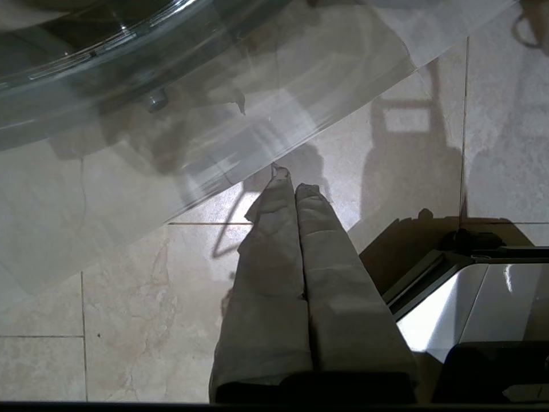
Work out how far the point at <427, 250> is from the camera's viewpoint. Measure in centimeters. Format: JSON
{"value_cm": 67.0}
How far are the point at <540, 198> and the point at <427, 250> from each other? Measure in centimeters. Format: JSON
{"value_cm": 22.2}
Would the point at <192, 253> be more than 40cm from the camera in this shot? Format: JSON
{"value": true}
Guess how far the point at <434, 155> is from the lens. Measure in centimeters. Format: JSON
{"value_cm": 66.1}
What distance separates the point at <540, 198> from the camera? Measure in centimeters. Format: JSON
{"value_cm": 67.4}
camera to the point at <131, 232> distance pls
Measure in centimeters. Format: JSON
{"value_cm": 64.2}
